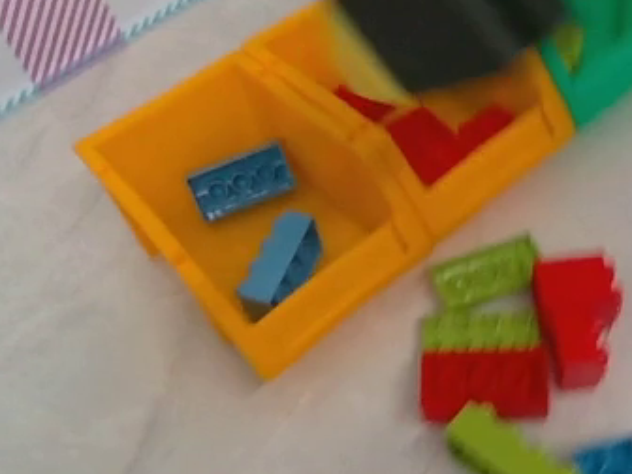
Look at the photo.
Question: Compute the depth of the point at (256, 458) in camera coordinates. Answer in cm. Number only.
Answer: 38.6

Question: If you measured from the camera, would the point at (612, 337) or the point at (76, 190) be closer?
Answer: point at (612, 337)

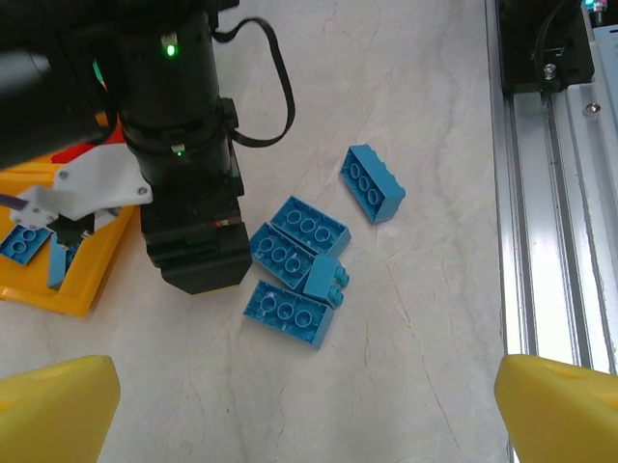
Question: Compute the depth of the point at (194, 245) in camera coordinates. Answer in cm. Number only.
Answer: 24.2

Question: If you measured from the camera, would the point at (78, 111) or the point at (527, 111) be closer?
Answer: point at (78, 111)

